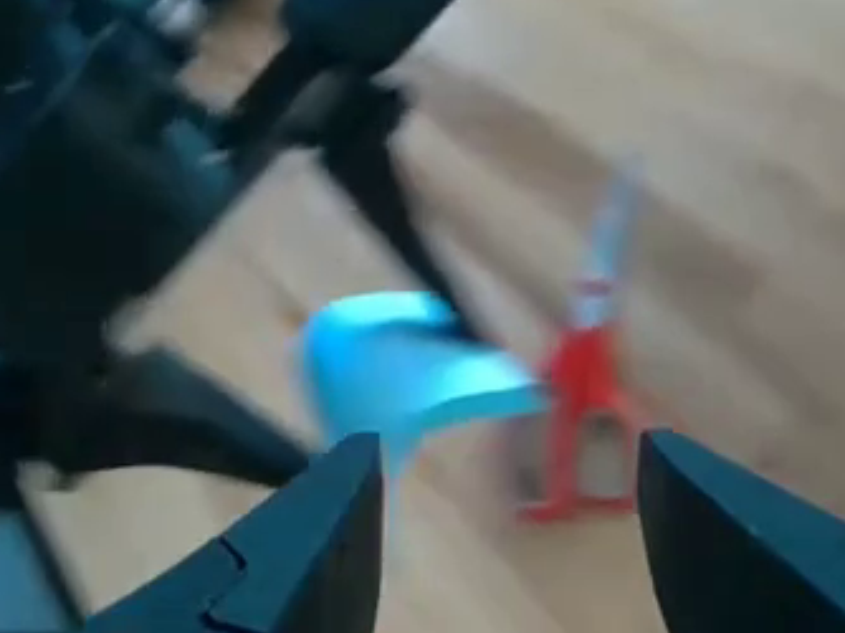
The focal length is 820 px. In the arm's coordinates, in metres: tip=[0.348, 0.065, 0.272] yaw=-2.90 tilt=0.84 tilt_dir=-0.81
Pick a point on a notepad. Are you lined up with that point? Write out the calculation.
Notepad: at (408, 360)
Going straight down, the gripper lands at: (796, 569)
Offset right in the image ≈ -0.065 m
Offset up in the image ≈ 0.044 m
Image right, in the arm's axes = (cos(yaw), sin(yaw)) = (cos(-2.90), sin(-2.90)) = (-0.971, -0.239)
Image up, in the arm's axes = (-sin(yaw), cos(yaw)) = (0.239, -0.971)
Move = offset right × image right + offset up × image up = -0.065 × (-0.971, -0.239) + 0.044 × (0.239, -0.971) = (0.074, -0.027) m
New position = tip + move = (0.348, 0.065) + (0.074, -0.027) = (0.422, 0.038) m
Distance to move = √(0.074² + (-0.027)²) = 0.079 m
Lined up (within 0.02 m)? 0.079 ≥ 0.02, so no
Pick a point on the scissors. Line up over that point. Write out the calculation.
Scissors: at (580, 408)
Going straight down, the gripper lands at: (796, 569)
Offset right in the image ≈ -0.087 m
Offset up in the image ≈ 0.076 m
Image right, in the arm's axes = (cos(yaw), sin(yaw)) = (cos(-2.90), sin(-2.90)) = (-0.971, -0.239)
Image up, in the arm's axes = (-sin(yaw), cos(yaw)) = (0.239, -0.971)
Move = offset right × image right + offset up × image up = -0.087 × (-0.971, -0.239) + 0.076 × (0.239, -0.971) = (0.103, -0.053) m
New position = tip + move = (0.348, 0.065) + (0.103, -0.053) = (0.451, 0.012) m
Distance to move = √(0.103² + (-0.053)²) = 0.116 m
Lined up already (within 0.02 m)? 0.116 ≥ 0.02, so no
